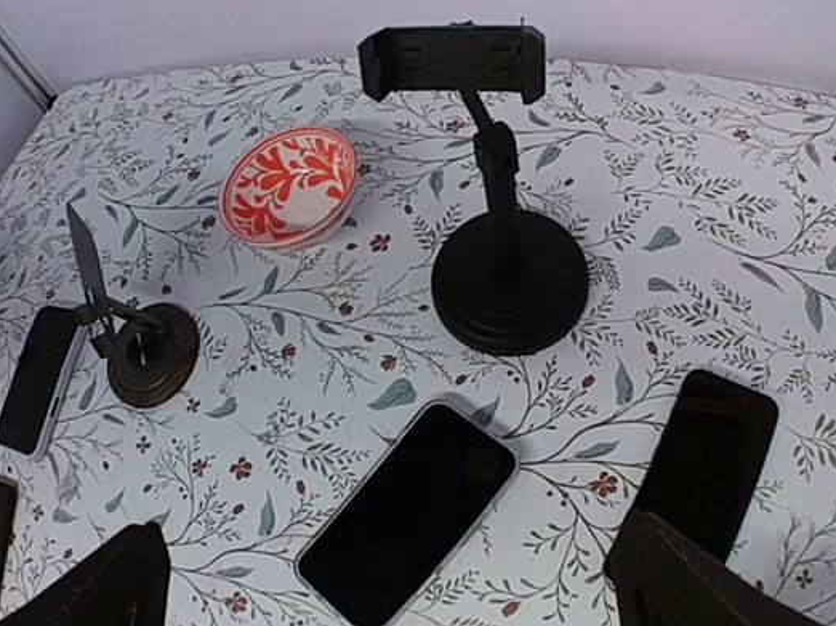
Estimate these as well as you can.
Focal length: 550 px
Is the phone stand seen at <510, 272> beyond where the jaws end up after a 33 cm advance along their pointing direction? (yes/no) -> no
Could you tell me how far to the left or right the phone stand seen at <510, 272> is from the fingers? Answer in a sentence. -> The side-to-side move that centers the gripper on the phone stand seen at <510, 272> is 8.6 cm to the right.
what depth is the black phone seen at <702, 477> at
Answer in a sentence. -> From where the picture was taken, the black phone seen at <702, 477> is about 27.6 cm away.
